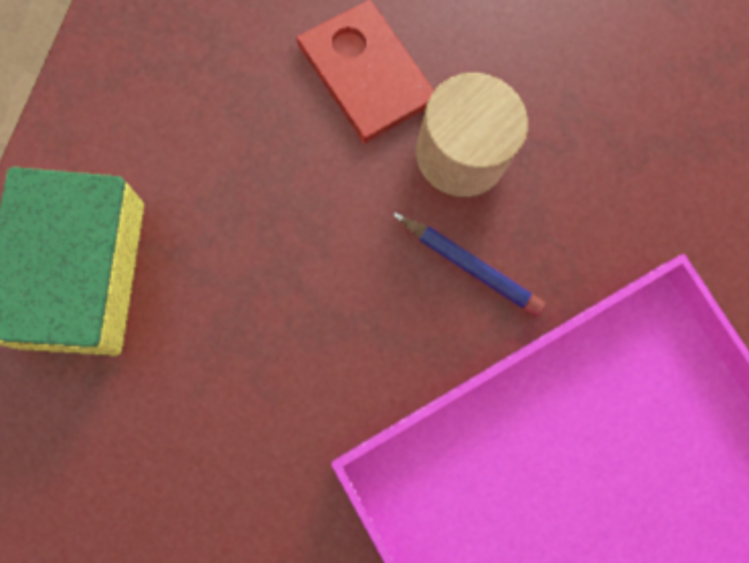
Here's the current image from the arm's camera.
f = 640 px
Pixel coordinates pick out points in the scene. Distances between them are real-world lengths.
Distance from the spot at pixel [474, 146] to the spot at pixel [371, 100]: 77 mm
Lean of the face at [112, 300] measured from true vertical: 2 deg
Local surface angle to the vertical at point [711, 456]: 90 deg
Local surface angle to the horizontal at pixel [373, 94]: 0 deg
